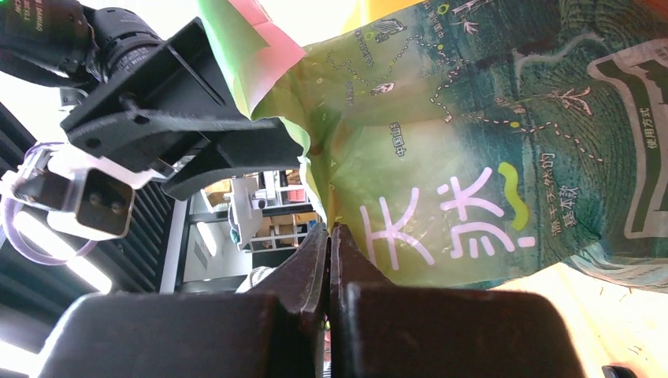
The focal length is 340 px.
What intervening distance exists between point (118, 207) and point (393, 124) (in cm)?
21.4

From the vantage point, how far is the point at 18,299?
2.275 m

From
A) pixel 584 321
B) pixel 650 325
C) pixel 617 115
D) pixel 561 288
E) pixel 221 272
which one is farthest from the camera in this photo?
pixel 221 272

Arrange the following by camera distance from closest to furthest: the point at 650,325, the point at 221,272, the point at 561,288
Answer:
the point at 650,325, the point at 561,288, the point at 221,272

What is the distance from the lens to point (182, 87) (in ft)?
0.644

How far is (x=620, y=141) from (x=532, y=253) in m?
0.049

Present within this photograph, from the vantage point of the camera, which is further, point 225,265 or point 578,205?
point 225,265

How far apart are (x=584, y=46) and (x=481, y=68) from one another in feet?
0.123

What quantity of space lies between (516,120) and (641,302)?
0.185 m

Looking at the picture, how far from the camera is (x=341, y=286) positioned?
0.252 ft

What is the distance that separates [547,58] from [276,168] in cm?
16.4

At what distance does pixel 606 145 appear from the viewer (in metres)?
0.118

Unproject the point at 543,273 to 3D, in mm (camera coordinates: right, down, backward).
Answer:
(193, 79, -304)

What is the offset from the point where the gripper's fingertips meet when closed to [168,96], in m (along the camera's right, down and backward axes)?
(-0.089, -0.071, -0.048)

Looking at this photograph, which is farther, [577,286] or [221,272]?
[221,272]

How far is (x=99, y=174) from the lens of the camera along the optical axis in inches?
9.21

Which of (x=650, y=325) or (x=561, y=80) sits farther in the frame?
(x=650, y=325)

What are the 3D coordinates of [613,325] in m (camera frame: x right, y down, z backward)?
(0.202, 0.099, -0.239)

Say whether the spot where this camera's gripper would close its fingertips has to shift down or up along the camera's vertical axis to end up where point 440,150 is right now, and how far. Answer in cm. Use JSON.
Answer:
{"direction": "up", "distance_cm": 3.3}

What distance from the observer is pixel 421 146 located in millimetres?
139

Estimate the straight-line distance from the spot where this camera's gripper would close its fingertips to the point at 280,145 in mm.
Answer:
104

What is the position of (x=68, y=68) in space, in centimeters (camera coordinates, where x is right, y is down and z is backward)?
(-18.5, -8.4, -23.6)

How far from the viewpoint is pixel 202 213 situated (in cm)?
389.2

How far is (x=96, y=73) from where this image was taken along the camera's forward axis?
24.5 cm

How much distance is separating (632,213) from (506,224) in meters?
0.040

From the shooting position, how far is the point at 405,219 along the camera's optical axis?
0.448 feet

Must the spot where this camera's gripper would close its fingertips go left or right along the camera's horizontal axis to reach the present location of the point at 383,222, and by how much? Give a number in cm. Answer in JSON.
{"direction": "right", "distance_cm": 2.7}
